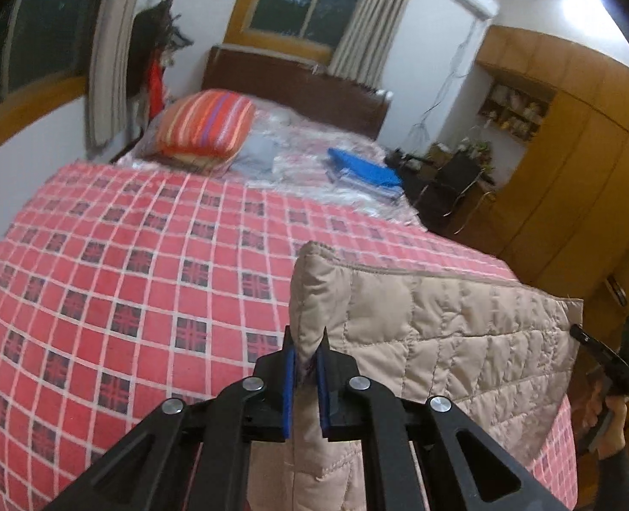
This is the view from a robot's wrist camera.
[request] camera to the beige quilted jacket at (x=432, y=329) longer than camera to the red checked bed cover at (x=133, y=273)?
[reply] No
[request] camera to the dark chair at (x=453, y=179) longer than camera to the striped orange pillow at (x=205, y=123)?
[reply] Yes
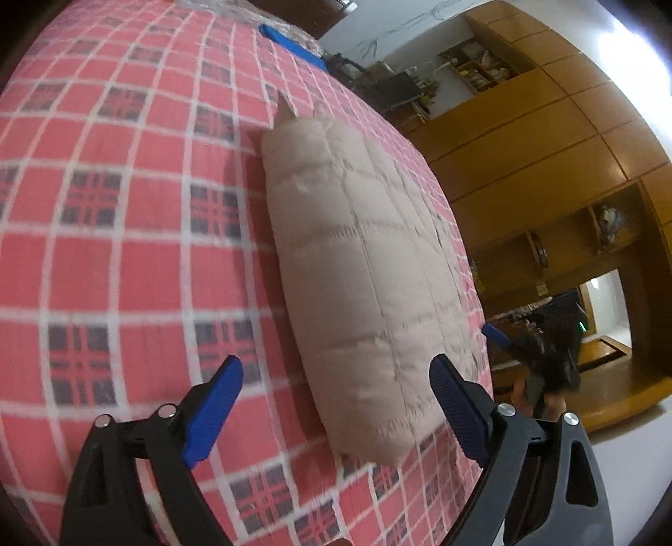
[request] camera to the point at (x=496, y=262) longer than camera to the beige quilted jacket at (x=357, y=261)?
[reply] Yes
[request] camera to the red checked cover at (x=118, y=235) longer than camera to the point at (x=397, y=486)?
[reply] No
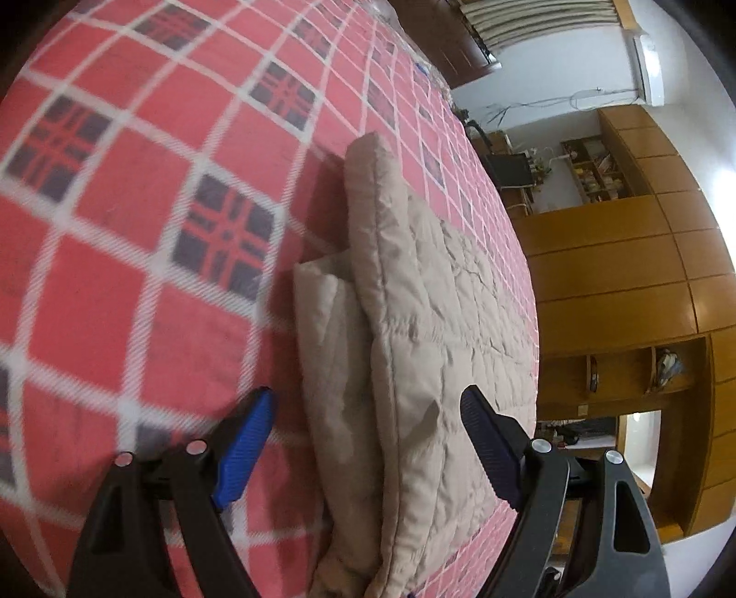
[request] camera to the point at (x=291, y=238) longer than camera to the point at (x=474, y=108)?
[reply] No
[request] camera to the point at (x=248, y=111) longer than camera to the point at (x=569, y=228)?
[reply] No
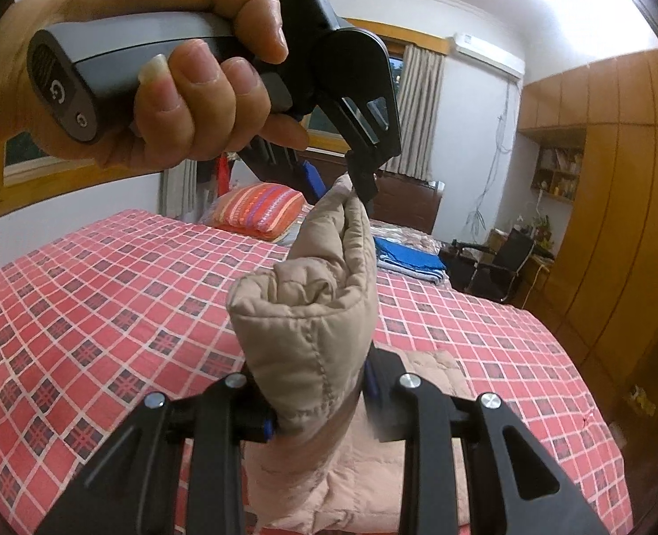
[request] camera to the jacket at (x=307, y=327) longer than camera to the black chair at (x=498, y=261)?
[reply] No
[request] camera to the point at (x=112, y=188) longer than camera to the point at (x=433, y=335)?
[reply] Yes
